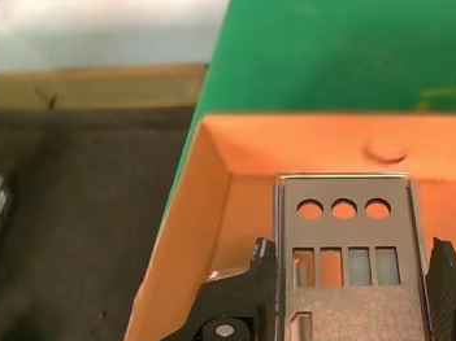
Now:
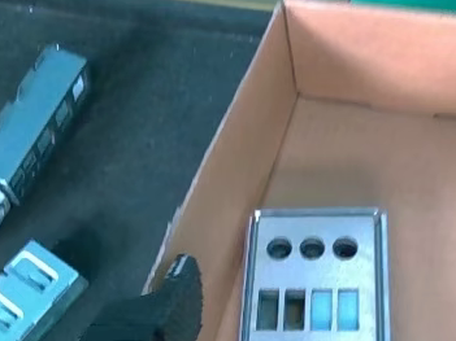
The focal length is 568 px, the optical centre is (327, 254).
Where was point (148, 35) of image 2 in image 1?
[55, 143]
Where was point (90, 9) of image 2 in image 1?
[3, 128]
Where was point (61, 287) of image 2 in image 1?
out of view
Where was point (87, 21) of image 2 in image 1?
[3, 138]
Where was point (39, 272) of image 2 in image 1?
out of view
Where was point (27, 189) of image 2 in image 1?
out of view
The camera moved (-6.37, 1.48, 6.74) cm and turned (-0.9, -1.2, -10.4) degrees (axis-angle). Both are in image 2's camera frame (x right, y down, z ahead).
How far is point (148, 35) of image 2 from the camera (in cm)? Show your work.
Match in image 1: (55, 143)
Lens distortion: small
Corrected for the turn = (55, 143) rotated by (0.9, 1.2, 10.4) degrees = (93, 89)
Disparity in x = 93 − 148 = -55 px
Pixels from centre = 93 − 327 = -234 px
Depth = (focal length × move right − pixels from centre × move ahead) ÷ disparity = (568 × (-6.37) − (-234) × 6.74) ÷ (-55) = (-3618.16 − (-1577.16)) ÷ (-55) = -2041 ÷ (-55) = 37.1 cm
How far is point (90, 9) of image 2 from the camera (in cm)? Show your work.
Match in image 1: (3, 128)
Lens distortion: small
Corrected for the turn = (3, 128) rotated by (0.9, 1.2, 10.4) degrees = (46, 65)
Disparity in y = 65 − 9 = 56 px
Pixels from centre = 65 − 254 = -189 px
Depth = (focal length × move down − pixels from centre × move ahead) ÷ disparity = (568 × 1.48 − (-189) × 6.74) ÷ 56 = (840.64 − (-1273.86)) ÷ 56 = 2114.5 ÷ 56 = 37.8 cm
